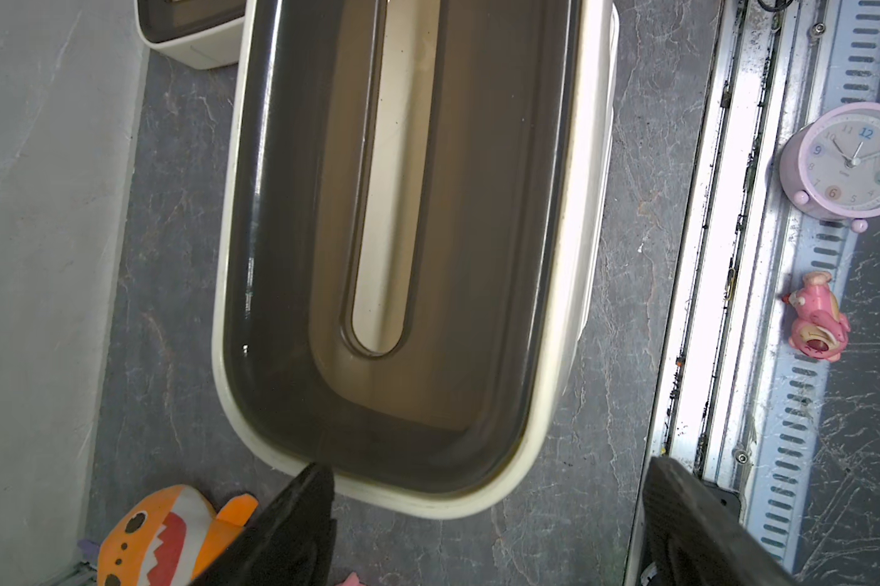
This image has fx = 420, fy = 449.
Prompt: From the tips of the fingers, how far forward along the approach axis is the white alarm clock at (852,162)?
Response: 26.5 centimetres

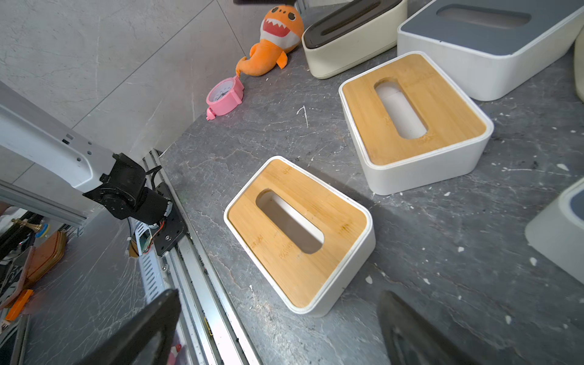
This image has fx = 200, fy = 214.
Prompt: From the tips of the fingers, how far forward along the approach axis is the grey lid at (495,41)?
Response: 23.6 centimetres

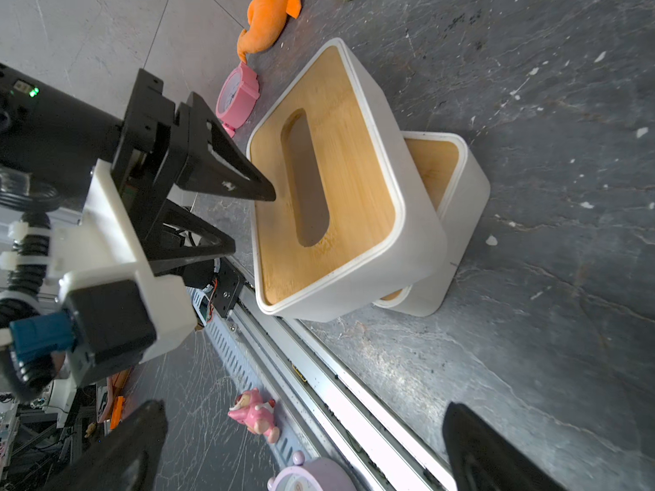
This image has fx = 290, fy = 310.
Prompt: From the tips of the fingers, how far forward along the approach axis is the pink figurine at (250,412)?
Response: 14.5 centimetres

